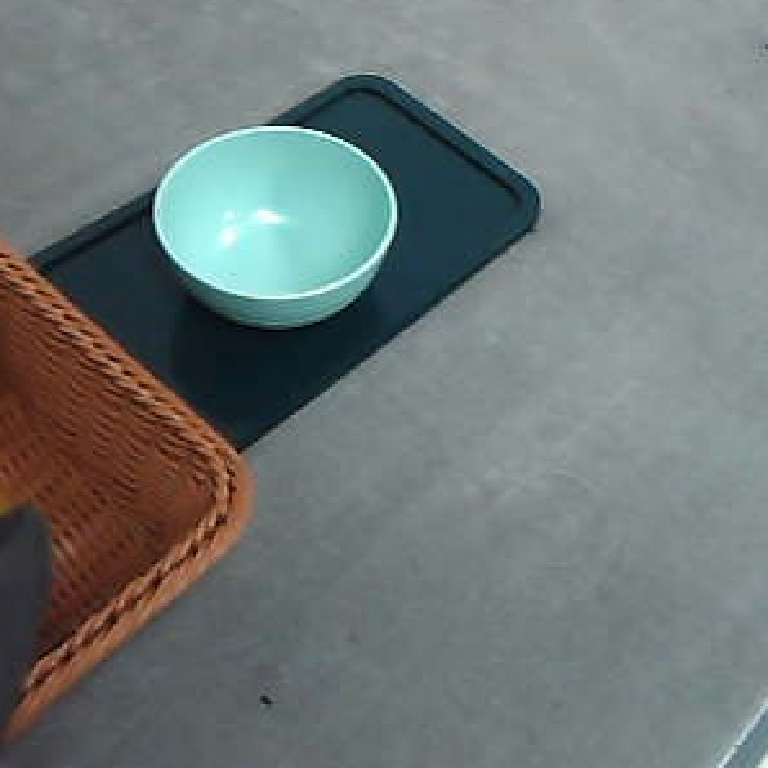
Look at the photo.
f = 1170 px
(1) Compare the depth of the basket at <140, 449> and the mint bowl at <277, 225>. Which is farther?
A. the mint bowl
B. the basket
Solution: A
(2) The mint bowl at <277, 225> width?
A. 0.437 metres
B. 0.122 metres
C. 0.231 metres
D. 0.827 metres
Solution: B
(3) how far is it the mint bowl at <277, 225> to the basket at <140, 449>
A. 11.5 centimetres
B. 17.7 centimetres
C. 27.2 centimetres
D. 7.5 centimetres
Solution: B
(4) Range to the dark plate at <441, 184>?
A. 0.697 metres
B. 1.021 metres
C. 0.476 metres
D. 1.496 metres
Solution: A
